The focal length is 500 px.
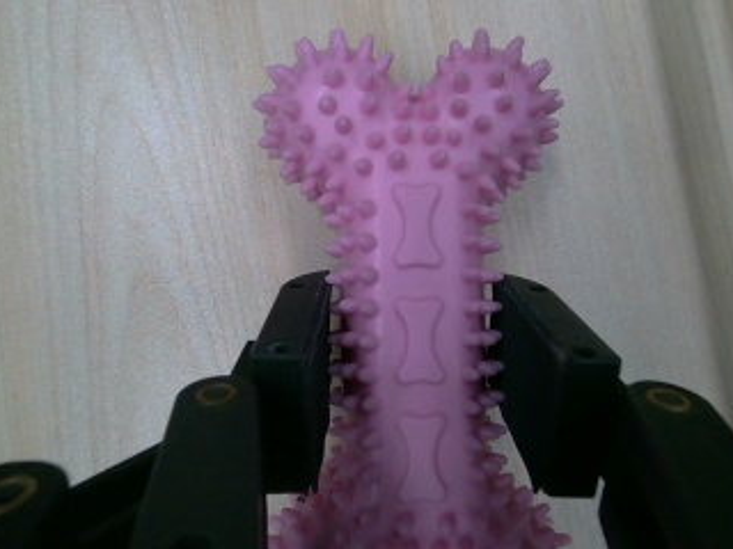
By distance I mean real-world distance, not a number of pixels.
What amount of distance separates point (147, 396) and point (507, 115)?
0.323ft

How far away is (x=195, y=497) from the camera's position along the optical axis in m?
0.051

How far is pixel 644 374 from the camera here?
0.119m

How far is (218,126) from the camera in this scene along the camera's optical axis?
0.119 metres

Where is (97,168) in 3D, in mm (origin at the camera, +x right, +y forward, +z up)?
(-64, 118, 25)

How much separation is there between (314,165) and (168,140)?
0.185 feet

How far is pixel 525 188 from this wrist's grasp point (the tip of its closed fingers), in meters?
0.042

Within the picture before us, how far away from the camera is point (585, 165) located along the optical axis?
4.74 inches

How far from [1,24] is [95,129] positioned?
0.113 feet

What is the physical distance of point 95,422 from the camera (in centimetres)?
11.5

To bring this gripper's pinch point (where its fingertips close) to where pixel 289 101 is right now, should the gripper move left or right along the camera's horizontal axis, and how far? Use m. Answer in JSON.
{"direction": "left", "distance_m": 0.020}

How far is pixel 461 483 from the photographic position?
0.075 metres

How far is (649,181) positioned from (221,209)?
0.339ft

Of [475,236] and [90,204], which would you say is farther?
[90,204]

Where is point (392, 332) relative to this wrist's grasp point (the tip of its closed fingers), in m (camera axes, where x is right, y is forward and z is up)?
(-0.004, -0.035, -0.003)

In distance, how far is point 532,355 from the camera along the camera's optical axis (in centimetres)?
7.5

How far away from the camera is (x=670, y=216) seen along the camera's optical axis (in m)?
0.120

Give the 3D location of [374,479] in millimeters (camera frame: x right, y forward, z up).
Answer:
(1, 75, -31)

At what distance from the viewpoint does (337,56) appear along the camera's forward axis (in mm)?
81

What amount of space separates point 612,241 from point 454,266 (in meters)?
0.062

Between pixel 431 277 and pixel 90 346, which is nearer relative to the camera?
pixel 431 277

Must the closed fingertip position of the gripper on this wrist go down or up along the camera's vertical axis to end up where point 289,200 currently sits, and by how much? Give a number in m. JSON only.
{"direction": "up", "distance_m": 0.024}

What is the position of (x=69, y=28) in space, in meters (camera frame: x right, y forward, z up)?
(-0.072, 0.119, 0.060)

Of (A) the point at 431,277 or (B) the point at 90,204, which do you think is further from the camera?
(B) the point at 90,204

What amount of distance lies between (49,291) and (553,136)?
4.51 inches
